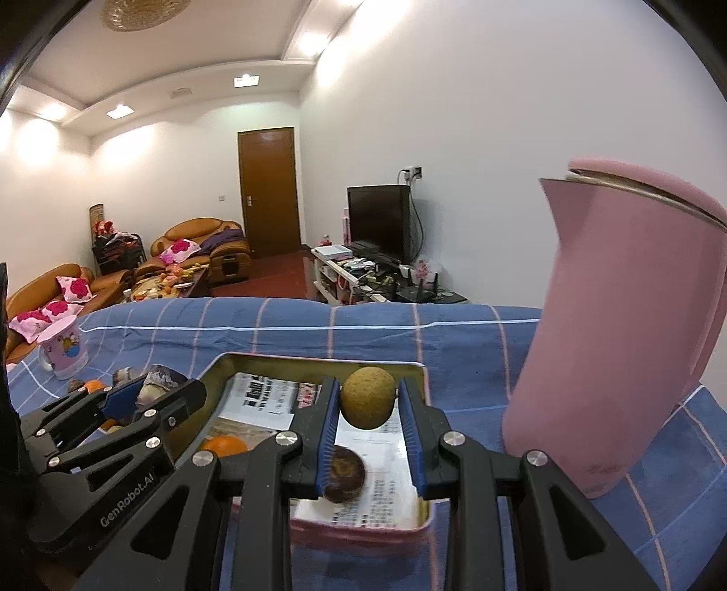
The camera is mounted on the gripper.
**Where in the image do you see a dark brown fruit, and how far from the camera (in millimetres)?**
(346, 471), 162 mm

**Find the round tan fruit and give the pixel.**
(367, 400)

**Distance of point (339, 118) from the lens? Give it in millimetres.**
2276 mm

